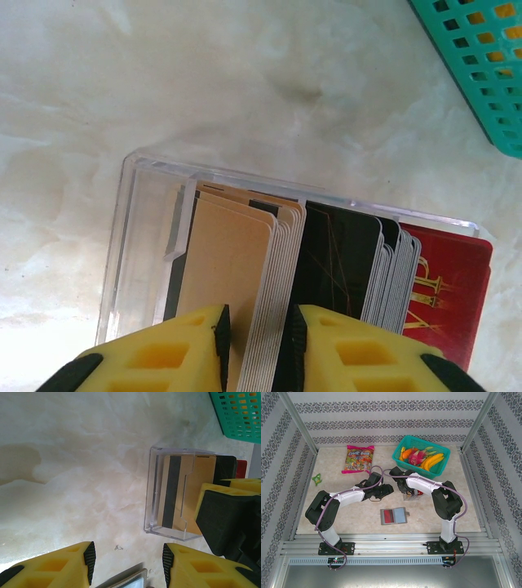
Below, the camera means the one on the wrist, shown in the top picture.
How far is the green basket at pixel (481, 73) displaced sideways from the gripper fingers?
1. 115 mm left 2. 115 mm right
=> 2
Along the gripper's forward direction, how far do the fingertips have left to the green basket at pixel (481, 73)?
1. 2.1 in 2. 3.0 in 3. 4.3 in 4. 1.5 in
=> 3
